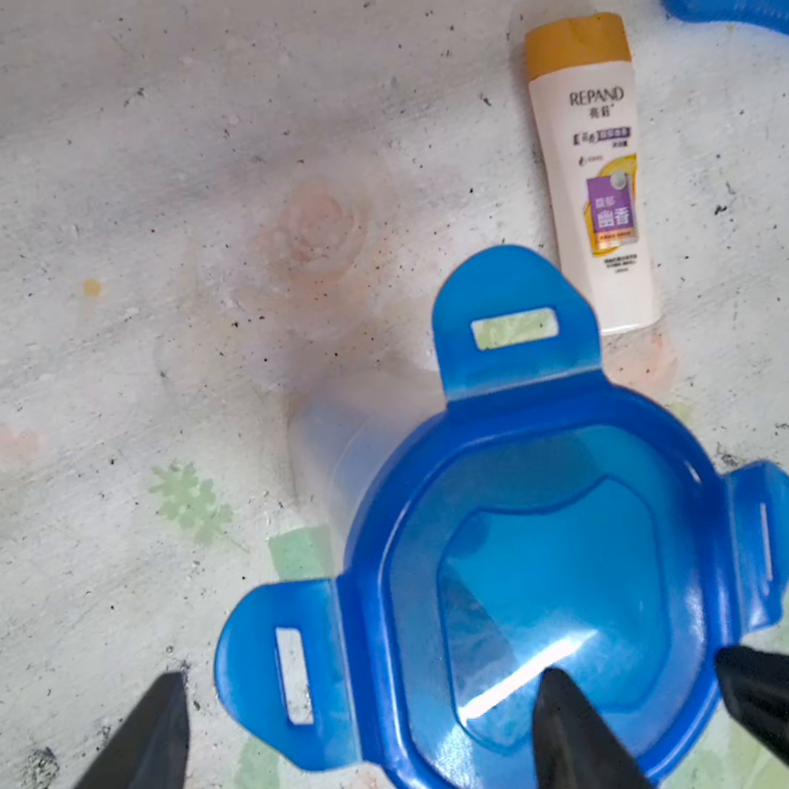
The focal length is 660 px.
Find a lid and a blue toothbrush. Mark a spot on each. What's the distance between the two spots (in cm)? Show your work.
Lid: at (528, 586), depth: about 12.4 cm
Blue toothbrush: at (759, 6), depth: about 29.1 cm
Difference in the image plane: about 23.2 cm
Depth difference = 29.1 - 12.4 = 16.7 cm
Total distance = sqrt(difference in the image plane^2 + depth difference^2) = sqrt(23.2^2 + 16.7^2) = 28.6 cm
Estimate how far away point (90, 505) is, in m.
0.243
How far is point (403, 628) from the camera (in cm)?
11.8
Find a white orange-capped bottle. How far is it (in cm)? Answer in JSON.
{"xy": [594, 179], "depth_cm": 26.0}
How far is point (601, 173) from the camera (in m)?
0.260
